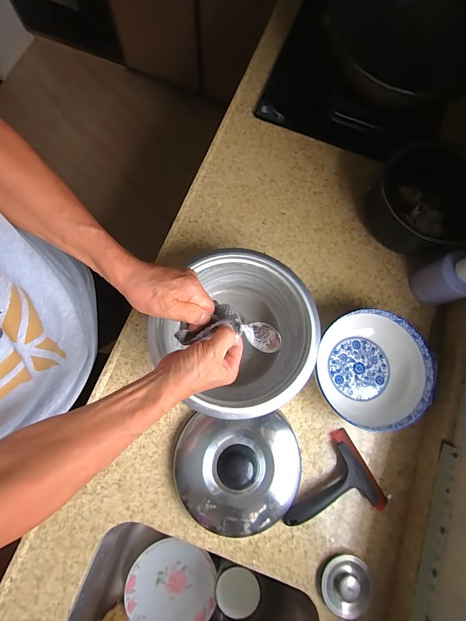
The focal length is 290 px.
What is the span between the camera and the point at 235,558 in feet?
1.546

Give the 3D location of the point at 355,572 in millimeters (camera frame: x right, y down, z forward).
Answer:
(198, 426, 470)

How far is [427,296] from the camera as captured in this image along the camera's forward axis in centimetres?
55.8

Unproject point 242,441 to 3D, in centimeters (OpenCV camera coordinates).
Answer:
(1.5, 22.0, 48.4)

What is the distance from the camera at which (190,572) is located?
2.120 ft

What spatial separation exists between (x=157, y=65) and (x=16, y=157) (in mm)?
1622

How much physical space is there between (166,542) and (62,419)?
1.752 feet

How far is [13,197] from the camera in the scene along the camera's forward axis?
11.50 inches

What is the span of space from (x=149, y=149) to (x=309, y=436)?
1.542 meters

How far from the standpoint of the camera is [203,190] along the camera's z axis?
2.012ft

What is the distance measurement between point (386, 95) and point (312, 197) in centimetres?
23.2

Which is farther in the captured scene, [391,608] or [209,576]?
[209,576]

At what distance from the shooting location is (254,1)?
3.501ft

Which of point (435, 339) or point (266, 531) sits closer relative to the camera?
point (266, 531)

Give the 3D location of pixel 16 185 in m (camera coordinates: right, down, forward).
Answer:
(-0.214, -0.124, 0.285)

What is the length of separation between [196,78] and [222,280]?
1.401 meters

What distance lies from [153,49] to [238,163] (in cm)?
127.7

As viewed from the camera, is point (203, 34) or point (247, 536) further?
point (203, 34)

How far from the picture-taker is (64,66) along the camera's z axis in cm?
165.3

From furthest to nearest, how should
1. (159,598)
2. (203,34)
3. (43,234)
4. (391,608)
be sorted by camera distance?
(203,34)
(159,598)
(391,608)
(43,234)

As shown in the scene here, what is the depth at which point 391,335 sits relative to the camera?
522mm

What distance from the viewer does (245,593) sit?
22.46 inches

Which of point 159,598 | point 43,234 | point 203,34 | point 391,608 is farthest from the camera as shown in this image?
point 203,34
